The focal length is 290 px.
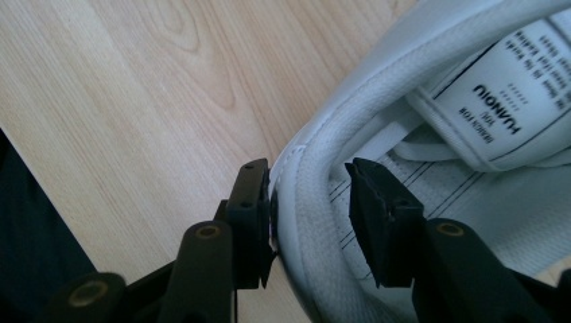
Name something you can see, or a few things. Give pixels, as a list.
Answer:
- white shoe [431, 167]

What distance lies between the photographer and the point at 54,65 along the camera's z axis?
0.526 ft

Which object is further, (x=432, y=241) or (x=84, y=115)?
(x=84, y=115)

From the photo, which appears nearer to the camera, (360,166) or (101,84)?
(360,166)

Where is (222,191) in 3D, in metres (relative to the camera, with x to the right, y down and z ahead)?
(-0.035, 0.017, 0.164)

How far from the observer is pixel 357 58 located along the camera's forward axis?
0.156 m

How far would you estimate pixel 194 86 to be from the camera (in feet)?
0.522

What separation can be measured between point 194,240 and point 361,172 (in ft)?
0.170

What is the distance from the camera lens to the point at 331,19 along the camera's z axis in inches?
6.07

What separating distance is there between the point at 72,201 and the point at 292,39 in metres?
0.154

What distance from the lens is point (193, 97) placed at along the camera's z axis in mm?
160

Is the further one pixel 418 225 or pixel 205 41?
pixel 205 41

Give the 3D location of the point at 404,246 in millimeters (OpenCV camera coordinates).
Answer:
(29, 21, 71)

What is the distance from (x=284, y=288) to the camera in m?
0.168

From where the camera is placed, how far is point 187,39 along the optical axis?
0.157m

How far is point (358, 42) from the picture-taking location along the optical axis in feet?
0.509

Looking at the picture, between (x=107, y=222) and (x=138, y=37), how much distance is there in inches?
4.16
